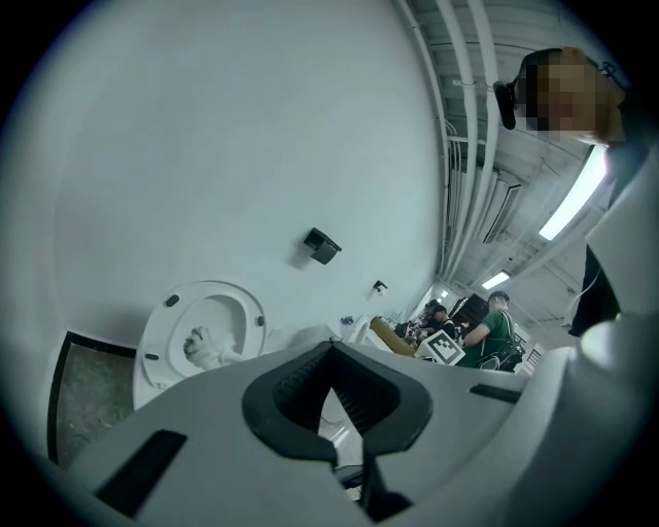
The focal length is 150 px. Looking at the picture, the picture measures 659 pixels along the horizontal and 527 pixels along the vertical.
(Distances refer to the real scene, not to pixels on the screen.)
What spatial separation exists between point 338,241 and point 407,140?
3.206 ft

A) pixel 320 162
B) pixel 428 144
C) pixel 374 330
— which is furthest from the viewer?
pixel 374 330

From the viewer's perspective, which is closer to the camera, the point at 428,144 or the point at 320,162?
the point at 320,162

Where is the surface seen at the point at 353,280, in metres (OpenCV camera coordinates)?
(0.221, 0.166, 1.372)

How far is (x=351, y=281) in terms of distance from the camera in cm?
135.7

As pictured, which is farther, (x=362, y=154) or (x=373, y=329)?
(x=373, y=329)

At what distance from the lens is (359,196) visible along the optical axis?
36.98 inches

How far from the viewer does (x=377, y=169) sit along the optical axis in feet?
3.004

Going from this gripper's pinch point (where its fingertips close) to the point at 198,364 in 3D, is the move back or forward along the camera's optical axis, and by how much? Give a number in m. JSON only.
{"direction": "forward", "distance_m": 0.074}

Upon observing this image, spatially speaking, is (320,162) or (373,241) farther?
(373,241)

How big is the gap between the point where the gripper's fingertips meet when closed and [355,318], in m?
1.364

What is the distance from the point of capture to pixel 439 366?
65 mm

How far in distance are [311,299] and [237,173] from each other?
90.9 cm

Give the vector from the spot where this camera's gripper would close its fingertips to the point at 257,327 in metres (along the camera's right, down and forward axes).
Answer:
(-0.247, 0.169, 0.364)

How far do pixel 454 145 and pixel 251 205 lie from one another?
194.9 cm

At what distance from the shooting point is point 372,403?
6.3 centimetres

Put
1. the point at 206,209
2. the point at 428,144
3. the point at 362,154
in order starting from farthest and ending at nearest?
the point at 428,144 → the point at 362,154 → the point at 206,209

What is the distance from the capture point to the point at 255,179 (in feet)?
1.800

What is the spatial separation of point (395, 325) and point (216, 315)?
269.0cm

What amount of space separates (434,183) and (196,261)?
7.417 ft

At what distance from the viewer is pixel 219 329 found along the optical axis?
41.2 cm

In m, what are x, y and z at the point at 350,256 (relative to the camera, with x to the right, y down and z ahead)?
(0.165, -0.040, 1.173)

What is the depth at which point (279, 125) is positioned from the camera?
48.3 cm

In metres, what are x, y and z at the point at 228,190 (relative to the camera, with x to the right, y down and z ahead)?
(-0.386, -0.273, 0.503)

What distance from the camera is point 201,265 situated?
55.6 centimetres

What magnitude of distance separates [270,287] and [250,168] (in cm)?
61.3

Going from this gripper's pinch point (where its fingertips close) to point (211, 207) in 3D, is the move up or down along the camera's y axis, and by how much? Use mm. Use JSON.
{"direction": "up", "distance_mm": 262}
